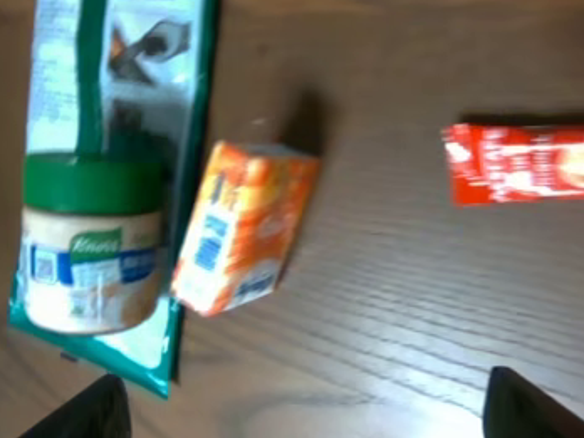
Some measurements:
Question: Sweeping your gaze down the frame from its upper edge, which would you notice first, the Knorr jar or the green packet at (125, 27)?
Answer: the green packet

Question: If the green packet at (125, 27) swapped spots with whatever lies at the centre of the frame, would the centre item head right or left?
Answer: left

Question: A scan reads the image's pixels row by row starting from the top. Which does it reach first, the Knorr jar or the green packet at (125, 27)?
Answer: the green packet

